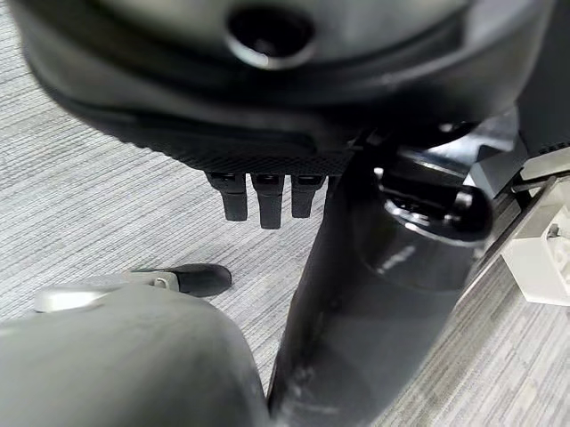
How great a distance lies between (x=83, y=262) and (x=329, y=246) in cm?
63.5

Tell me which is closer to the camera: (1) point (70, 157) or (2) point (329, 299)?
(2) point (329, 299)

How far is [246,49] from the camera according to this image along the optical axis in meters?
0.046

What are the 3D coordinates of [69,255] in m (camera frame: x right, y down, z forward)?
(-0.446, 0.064, 0.525)

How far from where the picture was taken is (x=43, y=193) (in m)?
0.518

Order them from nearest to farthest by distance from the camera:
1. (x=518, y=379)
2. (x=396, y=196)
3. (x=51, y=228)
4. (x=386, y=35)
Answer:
(x=386, y=35) < (x=396, y=196) < (x=51, y=228) < (x=518, y=379)

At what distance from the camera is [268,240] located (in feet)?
2.211

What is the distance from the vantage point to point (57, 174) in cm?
52.8

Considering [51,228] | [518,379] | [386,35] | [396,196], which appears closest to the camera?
[386,35]

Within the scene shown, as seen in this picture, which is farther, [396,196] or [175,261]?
[175,261]

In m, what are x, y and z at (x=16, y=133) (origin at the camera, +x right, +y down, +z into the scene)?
(-0.538, -0.170, 0.508)

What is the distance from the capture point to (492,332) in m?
0.957

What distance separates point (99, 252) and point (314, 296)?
616 millimetres

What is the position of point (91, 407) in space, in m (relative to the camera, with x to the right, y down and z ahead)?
(-0.085, 0.076, 0.110)

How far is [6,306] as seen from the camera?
1.588 ft

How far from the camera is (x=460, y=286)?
6.5 cm

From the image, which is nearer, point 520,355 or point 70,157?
point 70,157

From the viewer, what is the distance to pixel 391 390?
8.5 centimetres

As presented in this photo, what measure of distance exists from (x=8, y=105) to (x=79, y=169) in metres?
0.171

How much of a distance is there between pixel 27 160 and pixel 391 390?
715 mm

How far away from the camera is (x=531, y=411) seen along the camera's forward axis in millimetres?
1000

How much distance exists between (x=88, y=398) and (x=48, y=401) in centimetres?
1.6

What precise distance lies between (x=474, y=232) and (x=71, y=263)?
2.211ft
